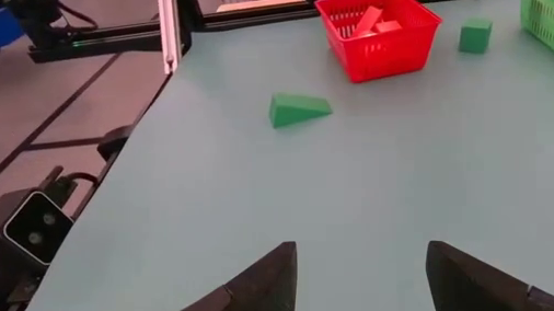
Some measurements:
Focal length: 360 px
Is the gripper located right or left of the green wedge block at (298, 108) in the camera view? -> right
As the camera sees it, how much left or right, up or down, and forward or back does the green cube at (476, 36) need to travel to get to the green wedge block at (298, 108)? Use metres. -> left: 0.203 meters, then down: 0.099 meters, then back: 0.060 meters
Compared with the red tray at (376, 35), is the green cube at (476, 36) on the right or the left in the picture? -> right
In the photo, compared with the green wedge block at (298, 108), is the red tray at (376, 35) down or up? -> up
